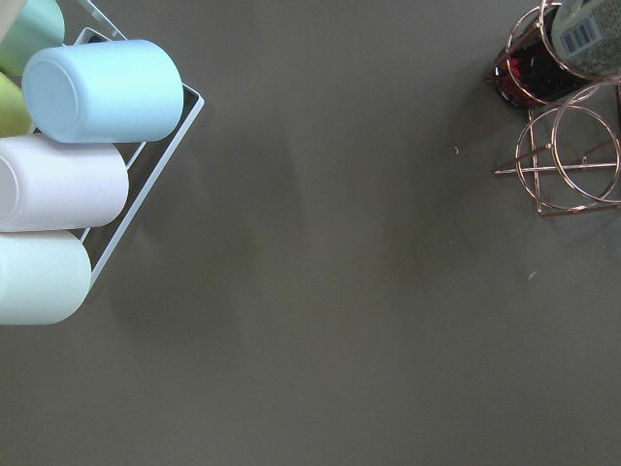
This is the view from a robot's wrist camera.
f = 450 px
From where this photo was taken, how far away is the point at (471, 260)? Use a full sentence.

By my estimate, the point at (471, 260) is 16.8 inches from the camera.

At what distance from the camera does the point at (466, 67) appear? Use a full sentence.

The z-distance from the camera to the point at (466, 67) is 17.0 inches.

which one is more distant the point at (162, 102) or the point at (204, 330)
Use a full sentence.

From the camera's viewpoint, the farther of the point at (162, 102) and the point at (204, 330) is the point at (204, 330).

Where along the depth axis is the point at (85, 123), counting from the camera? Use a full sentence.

In this image, the depth of the point at (85, 123) is roughly 11.0 inches.

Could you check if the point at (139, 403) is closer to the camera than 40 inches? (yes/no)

yes

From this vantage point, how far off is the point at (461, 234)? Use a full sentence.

Measured from the camera, the point at (461, 234) is 16.8 inches away.

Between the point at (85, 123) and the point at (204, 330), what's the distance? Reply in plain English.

Straight-line distance, the point at (85, 123) to the point at (204, 330): 8.6 inches.

